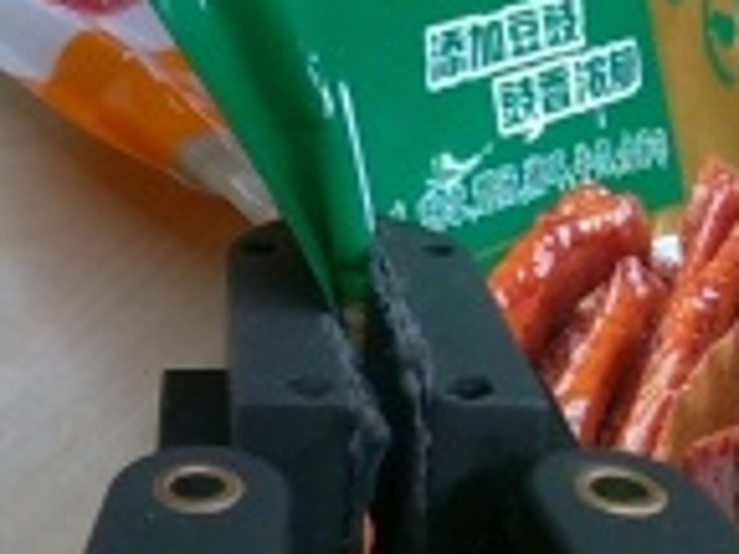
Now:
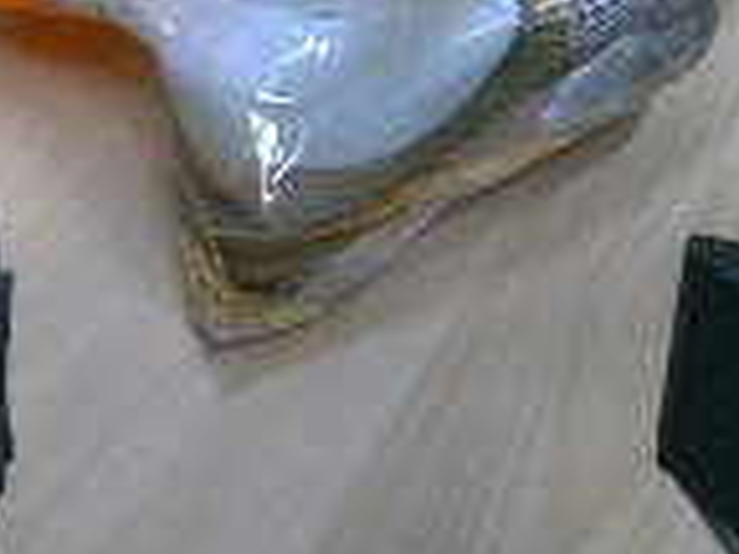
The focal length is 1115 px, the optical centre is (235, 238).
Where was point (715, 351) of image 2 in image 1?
on the gripper
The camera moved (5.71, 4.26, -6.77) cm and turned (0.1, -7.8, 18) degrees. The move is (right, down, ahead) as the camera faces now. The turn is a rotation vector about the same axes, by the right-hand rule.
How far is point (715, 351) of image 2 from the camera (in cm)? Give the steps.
Match in image 1: it moves with the camera, so can't triangulate
Depth by eye ≈ 9.8 cm
